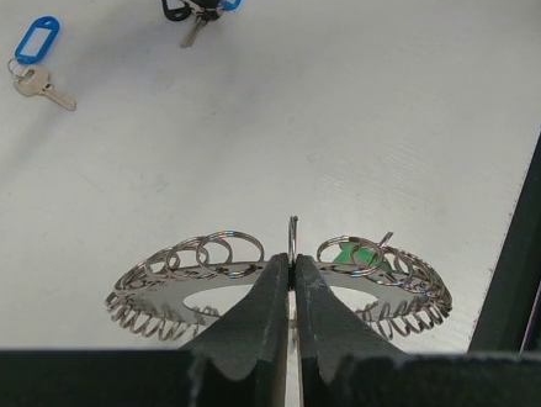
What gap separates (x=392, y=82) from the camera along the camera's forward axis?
373 millimetres

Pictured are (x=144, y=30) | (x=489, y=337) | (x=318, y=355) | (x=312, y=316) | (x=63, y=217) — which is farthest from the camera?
(x=144, y=30)

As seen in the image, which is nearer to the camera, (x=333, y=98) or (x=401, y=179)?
(x=401, y=179)

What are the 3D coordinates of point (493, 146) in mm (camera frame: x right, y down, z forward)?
(167, -43, 352)

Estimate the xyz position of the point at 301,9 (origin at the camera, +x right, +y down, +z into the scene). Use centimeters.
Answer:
(2.6, -16.1, 40.1)

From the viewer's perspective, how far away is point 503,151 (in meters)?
0.35

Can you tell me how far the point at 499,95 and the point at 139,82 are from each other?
278 mm

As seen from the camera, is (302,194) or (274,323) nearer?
(274,323)

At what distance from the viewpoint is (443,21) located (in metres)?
0.40

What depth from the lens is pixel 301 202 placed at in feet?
1.09

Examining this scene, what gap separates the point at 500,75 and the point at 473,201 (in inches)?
4.55

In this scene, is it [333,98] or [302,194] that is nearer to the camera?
[302,194]

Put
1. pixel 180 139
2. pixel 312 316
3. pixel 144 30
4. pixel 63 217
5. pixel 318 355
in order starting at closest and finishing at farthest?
pixel 318 355 → pixel 312 316 → pixel 63 217 → pixel 180 139 → pixel 144 30

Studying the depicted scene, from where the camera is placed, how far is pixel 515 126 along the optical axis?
0.36 m

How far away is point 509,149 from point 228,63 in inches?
8.81

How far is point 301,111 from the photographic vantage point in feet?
1.19

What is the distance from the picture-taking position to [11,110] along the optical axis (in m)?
0.36

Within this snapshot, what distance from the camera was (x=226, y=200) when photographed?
13.15 inches

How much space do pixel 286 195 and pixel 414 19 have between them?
194 millimetres

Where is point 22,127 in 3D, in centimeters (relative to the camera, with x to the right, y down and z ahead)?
(-17.8, -5.4, 35.6)

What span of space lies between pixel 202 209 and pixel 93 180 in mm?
79

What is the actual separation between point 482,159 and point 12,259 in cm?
33.1

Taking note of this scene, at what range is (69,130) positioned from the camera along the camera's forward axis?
35.6 centimetres
